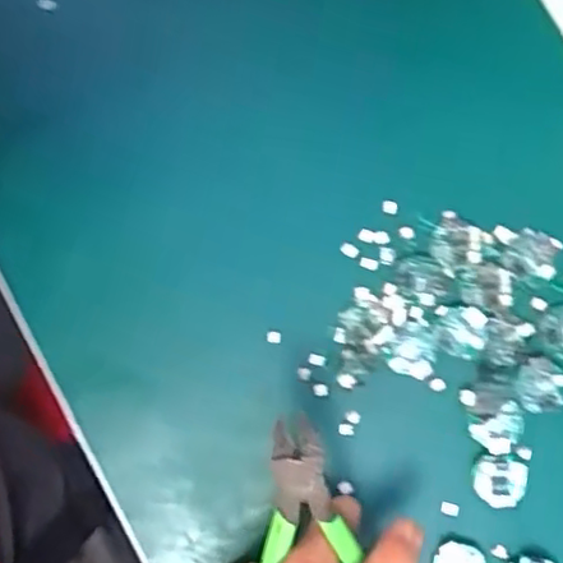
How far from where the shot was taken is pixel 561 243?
1.190 feet

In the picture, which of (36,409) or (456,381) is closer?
(456,381)

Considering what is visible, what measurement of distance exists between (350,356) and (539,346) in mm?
87

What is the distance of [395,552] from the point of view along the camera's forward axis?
315 millimetres

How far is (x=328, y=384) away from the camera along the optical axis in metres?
0.364

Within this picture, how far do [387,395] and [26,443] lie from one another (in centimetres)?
30.9

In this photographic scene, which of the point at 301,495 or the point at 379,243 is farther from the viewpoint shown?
the point at 379,243

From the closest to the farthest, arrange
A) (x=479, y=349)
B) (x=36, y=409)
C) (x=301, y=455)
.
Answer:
(x=301, y=455) < (x=479, y=349) < (x=36, y=409)

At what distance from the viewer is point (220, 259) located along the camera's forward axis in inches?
15.18

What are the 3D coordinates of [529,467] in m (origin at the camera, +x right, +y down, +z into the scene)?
(0.114, 0.086, 0.360)

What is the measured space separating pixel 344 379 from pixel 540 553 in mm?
120

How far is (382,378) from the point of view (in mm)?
361

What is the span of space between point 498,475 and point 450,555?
1.69 inches

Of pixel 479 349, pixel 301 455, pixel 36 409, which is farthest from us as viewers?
pixel 36 409

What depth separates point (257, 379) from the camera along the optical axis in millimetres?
369

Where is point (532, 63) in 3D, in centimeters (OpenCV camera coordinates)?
(12.0, -10.5, 36.6)

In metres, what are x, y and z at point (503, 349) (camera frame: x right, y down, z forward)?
(0.103, 0.031, 0.358)

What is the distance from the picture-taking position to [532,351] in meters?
0.359

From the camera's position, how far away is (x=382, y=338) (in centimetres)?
35.9

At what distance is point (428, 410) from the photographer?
1.185 ft

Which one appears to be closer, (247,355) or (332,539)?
(332,539)

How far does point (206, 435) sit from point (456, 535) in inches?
4.92

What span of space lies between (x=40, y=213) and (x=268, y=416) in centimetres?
15.3
